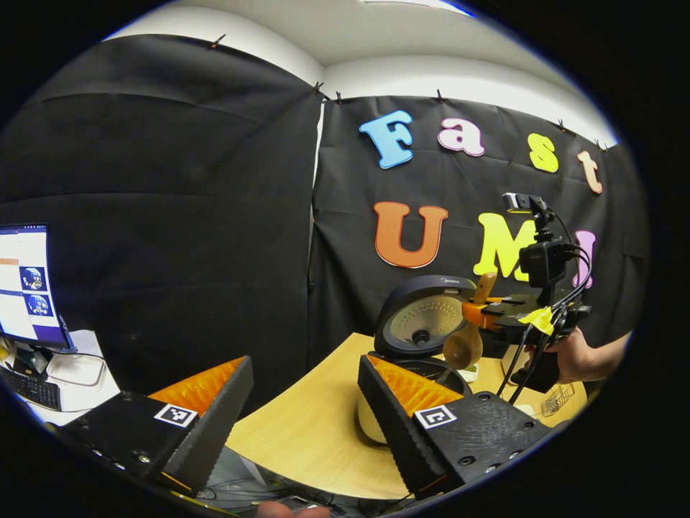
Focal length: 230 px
(1) Please tell me the depth of the point at (174, 116) as seen from the camera. Roughly is fine.
Solution: 18 inches.
(2) Tell me the distance between the point at (314, 250) and the point at (284, 382). Roughly is fine.
Solution: 32 inches.
(3) the depth at the point at (269, 300)? Roughly is fine.
Solution: 35 inches.
(4) From the viewpoint of this shot, is the point at (296, 192) under 48 inches away? True or false?
Solution: True.
(5) By what amount is the point at (307, 217) deeper than the point at (230, 267)? Roughly is fine.
Solution: 11 inches.
(6) distance camera the point at (314, 250)
Roughly is fine.
Solution: 42 inches.
